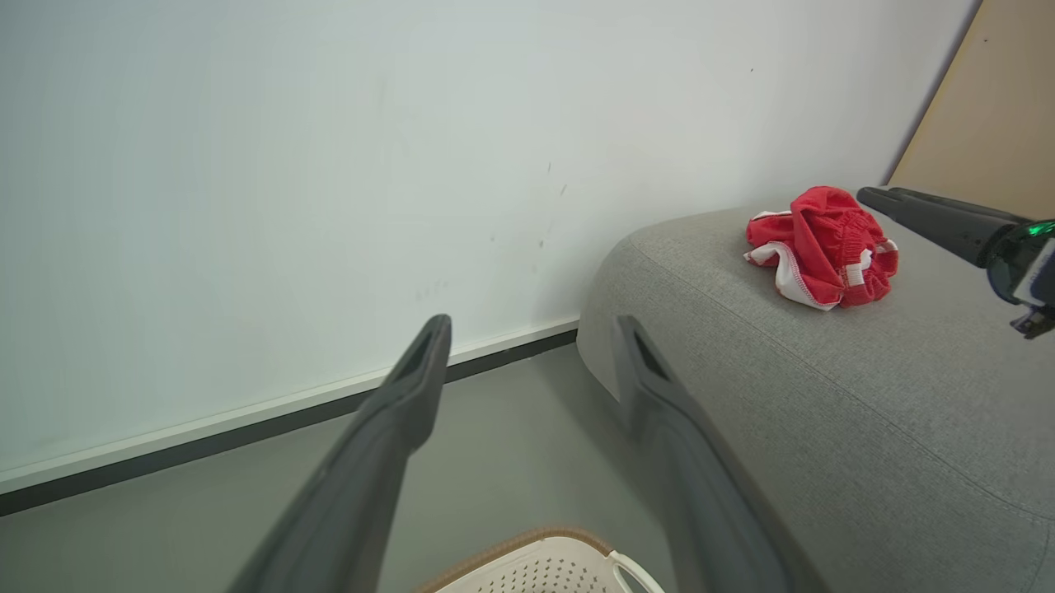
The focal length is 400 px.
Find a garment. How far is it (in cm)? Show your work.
Position in the image: (822, 241)
Endpoints: (783, 211), (872, 300)
Span in the image = √((872 − 783)² + (300 − 211)²) = 126 px
Real span ≈ 13.1 cm
Distance from the camera = focal length × real span ÷ span in the image = 400 × 13.1 ÷ 126 = 41.6 cm
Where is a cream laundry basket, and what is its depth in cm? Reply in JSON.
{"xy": [555, 561], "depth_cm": 41.2}
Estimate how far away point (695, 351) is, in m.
0.467
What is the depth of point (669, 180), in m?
0.735
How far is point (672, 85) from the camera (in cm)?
62.1
